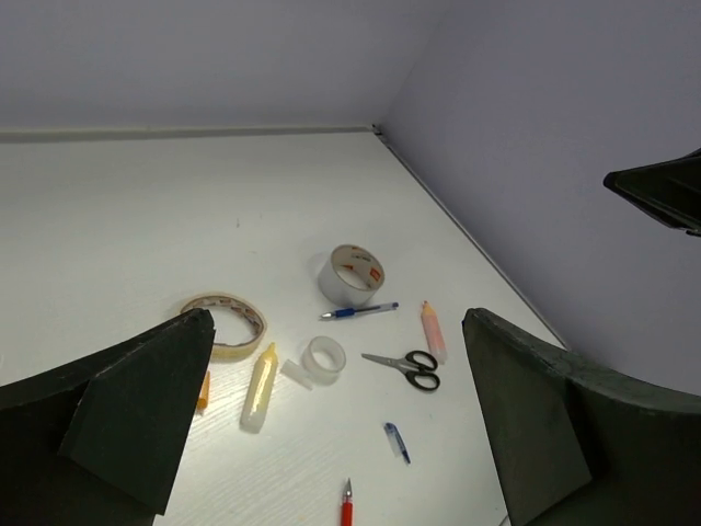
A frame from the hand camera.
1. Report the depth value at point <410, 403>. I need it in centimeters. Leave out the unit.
55.1
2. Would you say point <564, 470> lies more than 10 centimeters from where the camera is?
No
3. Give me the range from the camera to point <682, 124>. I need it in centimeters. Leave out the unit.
63.7
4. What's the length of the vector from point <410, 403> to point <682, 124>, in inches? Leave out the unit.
22.9
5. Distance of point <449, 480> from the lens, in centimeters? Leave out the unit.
50.5
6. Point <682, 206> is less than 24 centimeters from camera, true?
No
